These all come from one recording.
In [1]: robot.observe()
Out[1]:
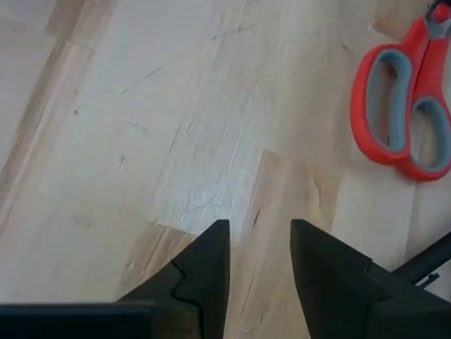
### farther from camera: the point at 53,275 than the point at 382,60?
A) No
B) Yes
A

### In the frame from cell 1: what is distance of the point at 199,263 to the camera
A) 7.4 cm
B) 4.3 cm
A

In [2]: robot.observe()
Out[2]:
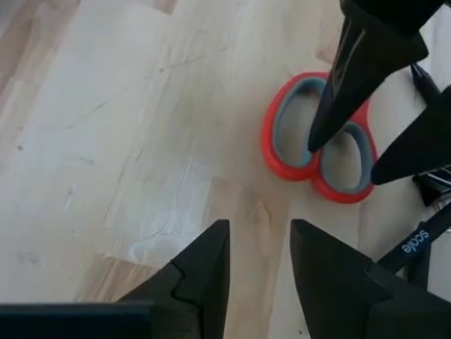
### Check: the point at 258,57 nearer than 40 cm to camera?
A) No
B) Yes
B

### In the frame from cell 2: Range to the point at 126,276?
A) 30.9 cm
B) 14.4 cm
B

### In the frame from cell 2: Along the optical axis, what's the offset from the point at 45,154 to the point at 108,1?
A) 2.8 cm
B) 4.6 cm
A

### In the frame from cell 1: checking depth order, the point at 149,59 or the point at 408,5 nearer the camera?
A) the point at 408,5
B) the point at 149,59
B

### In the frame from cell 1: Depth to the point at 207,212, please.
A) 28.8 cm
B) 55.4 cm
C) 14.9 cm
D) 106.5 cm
C

